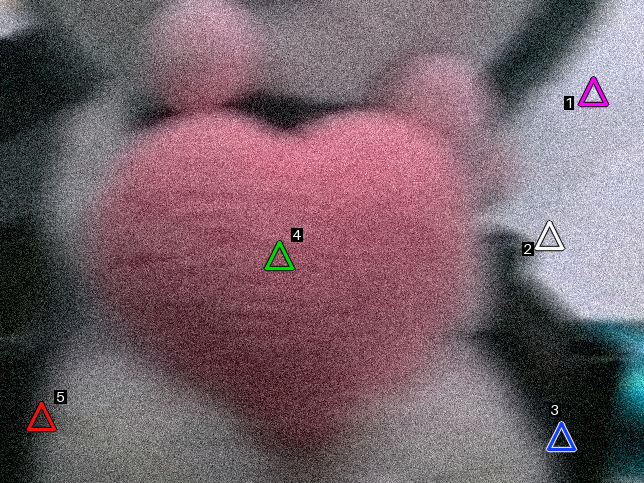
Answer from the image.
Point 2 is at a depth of 346 mm.
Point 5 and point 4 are 28 mm apart.
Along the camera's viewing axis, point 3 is 81 mm out.
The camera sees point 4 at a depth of 60 mm.
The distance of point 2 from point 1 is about 86 mm.
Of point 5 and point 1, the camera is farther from point 1.
